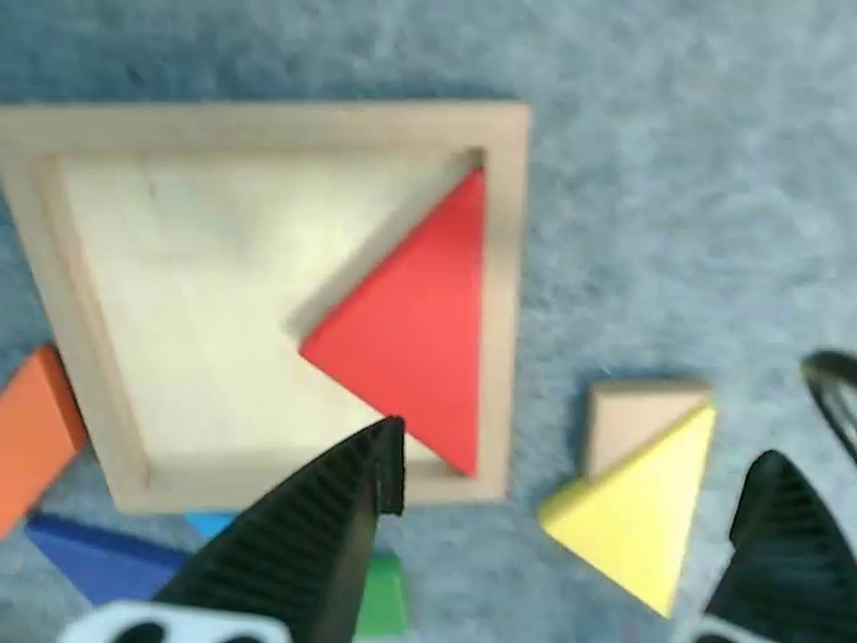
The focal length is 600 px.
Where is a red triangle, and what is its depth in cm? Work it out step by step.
Location: (399, 342)
Edges: (325, 318), (479, 322)
Size in the image = sqrt((479 - 325)^2 + (322 - 318)^2) = 154 px
True size ≈ 4.1 cm
Depth = focal length * true size / size in the image = 600 * 4.1 / 154 = 16.0 cm
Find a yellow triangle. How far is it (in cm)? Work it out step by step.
Location: (623, 521)
Edges: (570, 484), (693, 512)
Size in the image = sqrt((693 - 570)^2 + (512 - 484)^2) = 126 px
True size ≈ 3.9 cm
Depth = focal length * true size / size in the image = 600 * 3.9 / 126 = 18.6 cm
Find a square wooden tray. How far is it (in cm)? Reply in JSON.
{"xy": [194, 233], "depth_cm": 15.3}
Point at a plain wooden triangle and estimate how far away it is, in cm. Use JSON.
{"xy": [630, 414], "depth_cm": 17.6}
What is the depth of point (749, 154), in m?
0.150
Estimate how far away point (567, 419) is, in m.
0.188
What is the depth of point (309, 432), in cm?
18.5
